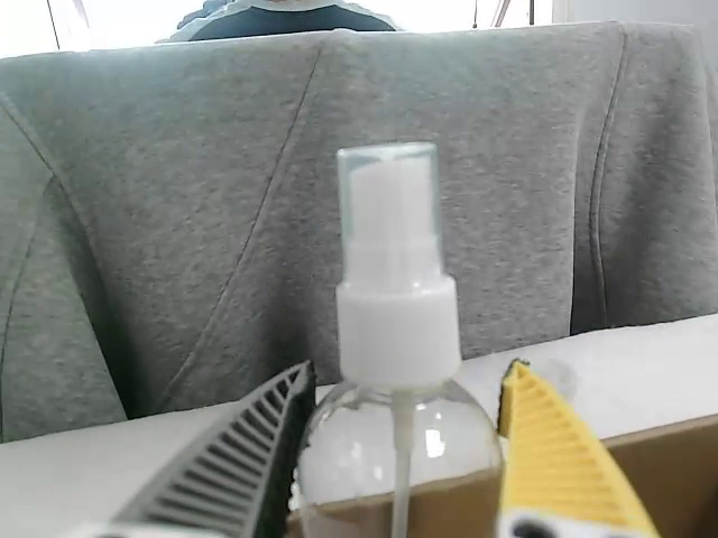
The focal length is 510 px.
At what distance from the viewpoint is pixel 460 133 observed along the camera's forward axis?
29.7 cm

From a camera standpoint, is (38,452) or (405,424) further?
(38,452)

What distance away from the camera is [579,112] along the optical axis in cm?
31.5

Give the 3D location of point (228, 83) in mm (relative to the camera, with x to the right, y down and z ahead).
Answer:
(-72, -102, 277)

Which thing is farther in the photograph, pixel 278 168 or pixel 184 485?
pixel 278 168

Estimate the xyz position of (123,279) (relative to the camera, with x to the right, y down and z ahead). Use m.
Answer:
(-0.145, 0.006, 0.310)

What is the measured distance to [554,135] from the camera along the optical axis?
310 millimetres

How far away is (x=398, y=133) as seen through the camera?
29.1 centimetres

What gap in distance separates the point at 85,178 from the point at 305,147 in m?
0.125

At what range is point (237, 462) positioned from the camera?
88mm

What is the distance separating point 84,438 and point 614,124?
1.193 feet

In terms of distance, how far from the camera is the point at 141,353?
32.8 cm

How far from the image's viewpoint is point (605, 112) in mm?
324

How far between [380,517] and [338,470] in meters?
0.012

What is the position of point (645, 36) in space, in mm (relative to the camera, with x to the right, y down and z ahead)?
(181, -149, 323)

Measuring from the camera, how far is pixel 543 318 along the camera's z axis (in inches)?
12.75

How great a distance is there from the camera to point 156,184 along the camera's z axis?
0.953 ft

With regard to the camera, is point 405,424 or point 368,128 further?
point 368,128

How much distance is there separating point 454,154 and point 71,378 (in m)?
0.265

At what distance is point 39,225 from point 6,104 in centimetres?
6.6

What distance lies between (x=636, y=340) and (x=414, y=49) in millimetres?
219
